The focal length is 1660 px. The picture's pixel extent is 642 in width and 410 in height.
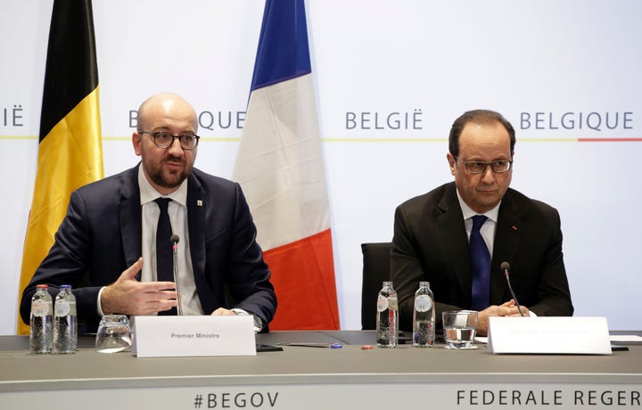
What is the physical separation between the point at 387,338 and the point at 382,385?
56.1 inches

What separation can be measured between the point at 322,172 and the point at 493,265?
8.21 ft

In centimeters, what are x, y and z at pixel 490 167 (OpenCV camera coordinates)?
(66, -15, 647)

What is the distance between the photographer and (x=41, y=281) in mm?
6243

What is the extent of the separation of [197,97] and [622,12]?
2451mm

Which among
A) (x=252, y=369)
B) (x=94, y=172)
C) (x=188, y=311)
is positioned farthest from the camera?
(x=94, y=172)

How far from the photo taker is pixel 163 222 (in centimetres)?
662

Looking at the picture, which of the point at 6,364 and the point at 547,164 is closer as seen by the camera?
the point at 6,364

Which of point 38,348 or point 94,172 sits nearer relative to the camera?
point 38,348

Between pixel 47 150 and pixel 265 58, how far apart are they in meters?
1.27

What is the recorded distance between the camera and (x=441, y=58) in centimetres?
926

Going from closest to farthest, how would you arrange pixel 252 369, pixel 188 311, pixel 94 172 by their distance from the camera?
pixel 252 369 < pixel 188 311 < pixel 94 172

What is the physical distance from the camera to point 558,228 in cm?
681

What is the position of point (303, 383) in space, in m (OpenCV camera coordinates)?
(-0.04, 0.41, 3.79)

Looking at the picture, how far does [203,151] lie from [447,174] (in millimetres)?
1363

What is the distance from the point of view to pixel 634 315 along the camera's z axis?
30.3ft

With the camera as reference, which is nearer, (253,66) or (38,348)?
(38,348)

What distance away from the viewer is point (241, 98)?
30.0ft

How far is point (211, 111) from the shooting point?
29.9 feet

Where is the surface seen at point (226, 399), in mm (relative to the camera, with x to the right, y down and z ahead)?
(-211, 436, 3720)

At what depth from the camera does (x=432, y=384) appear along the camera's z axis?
386cm

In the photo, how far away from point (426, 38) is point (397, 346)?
4.16 m

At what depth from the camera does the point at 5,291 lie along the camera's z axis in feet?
28.9
